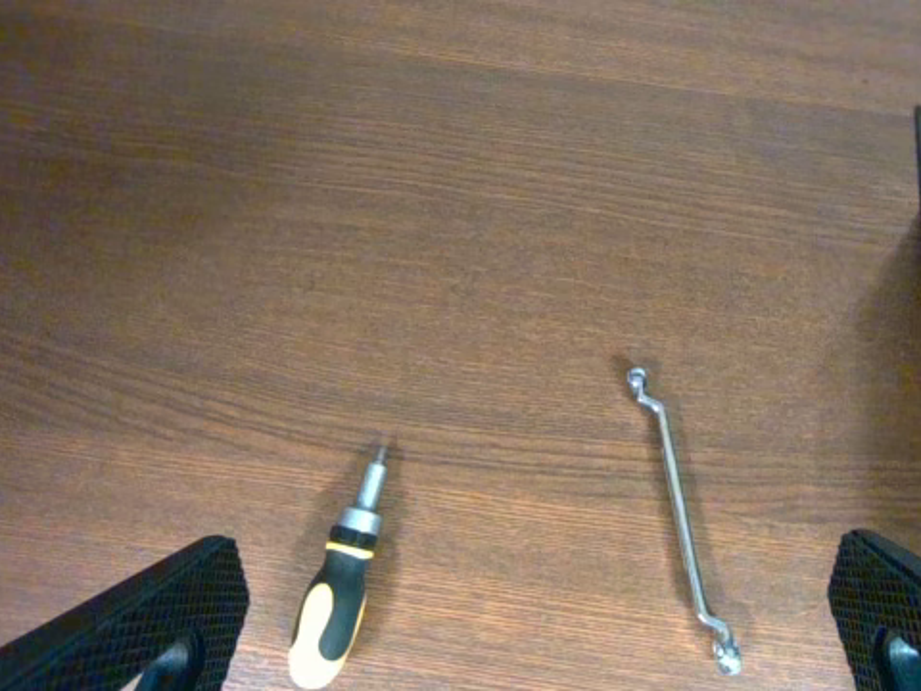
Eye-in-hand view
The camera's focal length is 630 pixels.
Which direction, right or left, must x grow across the image so that the thin silver wrench at (726, 651) gets a smaller x than the screwdriver at (334, 603)? Answer in JSON.
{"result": "left"}
If this photo were mirrored left-to-right, would the thin silver wrench at (726, 651) then appear to the right of the screwdriver at (334, 603)? Answer in JSON.
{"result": "no"}
